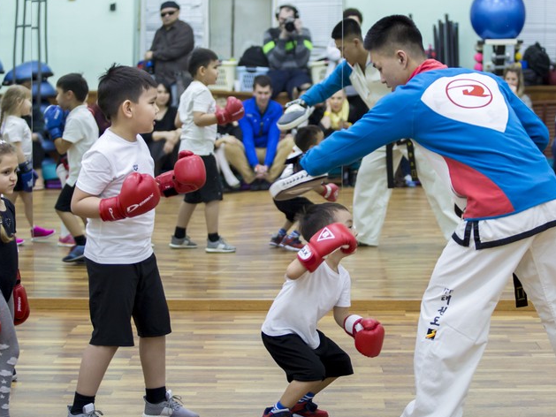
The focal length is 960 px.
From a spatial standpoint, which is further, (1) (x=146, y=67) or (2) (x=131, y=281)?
(1) (x=146, y=67)

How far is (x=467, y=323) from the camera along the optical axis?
3123mm

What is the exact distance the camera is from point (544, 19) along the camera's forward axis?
1137 cm

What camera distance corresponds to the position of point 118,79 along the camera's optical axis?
326 centimetres

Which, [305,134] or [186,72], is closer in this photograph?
[305,134]

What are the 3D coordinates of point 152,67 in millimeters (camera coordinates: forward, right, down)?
(7480, -973, -1093)

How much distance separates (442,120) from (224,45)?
6.30 meters

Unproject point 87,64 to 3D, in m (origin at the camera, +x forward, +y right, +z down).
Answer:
(6.34, -1.25, -0.94)

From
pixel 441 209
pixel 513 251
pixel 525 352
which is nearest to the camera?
pixel 513 251

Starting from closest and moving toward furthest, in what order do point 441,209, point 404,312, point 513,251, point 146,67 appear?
point 513,251 < point 404,312 < point 441,209 < point 146,67

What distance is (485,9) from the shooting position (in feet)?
33.4

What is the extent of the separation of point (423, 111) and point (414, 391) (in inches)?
46.1

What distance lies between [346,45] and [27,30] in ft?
6.11

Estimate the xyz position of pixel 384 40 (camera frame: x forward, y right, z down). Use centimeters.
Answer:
(332, 37, -58)

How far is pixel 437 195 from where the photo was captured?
20.1 ft

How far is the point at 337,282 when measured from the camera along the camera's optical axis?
3300 mm

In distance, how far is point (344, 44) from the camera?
5673 millimetres

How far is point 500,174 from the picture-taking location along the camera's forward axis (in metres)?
3.12

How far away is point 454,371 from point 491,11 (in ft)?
25.1

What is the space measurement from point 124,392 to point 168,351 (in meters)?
0.58

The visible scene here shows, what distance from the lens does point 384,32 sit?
130 inches

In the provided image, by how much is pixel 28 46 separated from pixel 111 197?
2827mm

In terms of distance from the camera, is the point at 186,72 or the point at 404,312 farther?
the point at 186,72
